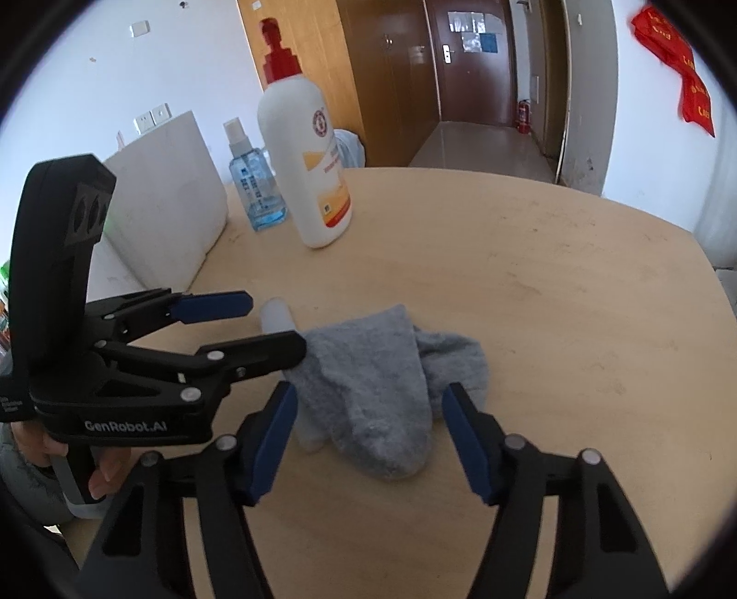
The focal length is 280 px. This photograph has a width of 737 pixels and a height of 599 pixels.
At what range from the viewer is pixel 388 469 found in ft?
0.349

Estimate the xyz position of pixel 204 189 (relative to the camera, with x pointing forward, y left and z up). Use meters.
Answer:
(0.261, 0.189, 0.143)

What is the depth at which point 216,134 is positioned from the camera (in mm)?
1059

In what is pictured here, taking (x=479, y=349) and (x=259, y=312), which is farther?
(x=259, y=312)

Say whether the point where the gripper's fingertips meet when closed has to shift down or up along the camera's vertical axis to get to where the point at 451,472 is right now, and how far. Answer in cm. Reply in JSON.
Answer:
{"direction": "down", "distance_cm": 3.9}

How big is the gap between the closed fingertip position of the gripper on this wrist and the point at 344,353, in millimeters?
23

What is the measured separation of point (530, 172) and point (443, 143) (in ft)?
3.245

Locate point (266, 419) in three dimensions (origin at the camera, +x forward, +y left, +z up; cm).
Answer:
(8.5, 3.4, -3.5)

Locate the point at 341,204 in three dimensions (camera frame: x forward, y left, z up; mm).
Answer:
(237, 25, 97)

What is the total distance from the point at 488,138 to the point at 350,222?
3.088 m

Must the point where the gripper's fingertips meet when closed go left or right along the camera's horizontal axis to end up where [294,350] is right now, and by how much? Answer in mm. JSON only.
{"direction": "left", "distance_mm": 37}

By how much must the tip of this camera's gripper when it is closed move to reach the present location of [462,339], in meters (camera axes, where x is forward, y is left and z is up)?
(0.013, -0.048, 0.023)

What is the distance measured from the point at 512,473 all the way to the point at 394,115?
85.01 inches

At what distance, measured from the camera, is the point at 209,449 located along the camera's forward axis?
0.218 ft

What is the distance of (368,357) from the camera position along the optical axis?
0.134m

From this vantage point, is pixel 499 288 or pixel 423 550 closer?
pixel 423 550

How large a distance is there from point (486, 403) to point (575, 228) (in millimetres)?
204

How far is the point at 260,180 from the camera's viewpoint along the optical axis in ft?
0.830

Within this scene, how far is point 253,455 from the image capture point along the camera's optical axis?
69mm

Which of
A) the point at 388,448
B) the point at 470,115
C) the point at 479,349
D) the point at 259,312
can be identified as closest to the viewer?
the point at 388,448

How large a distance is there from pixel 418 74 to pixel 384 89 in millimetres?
1064

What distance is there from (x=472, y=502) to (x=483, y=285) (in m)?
0.139

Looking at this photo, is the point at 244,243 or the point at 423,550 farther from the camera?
the point at 244,243

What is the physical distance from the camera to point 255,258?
25.6 cm

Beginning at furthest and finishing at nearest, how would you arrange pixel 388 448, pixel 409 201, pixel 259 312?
pixel 409 201 > pixel 259 312 > pixel 388 448

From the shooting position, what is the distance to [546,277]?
18.0cm

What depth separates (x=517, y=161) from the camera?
1967 millimetres
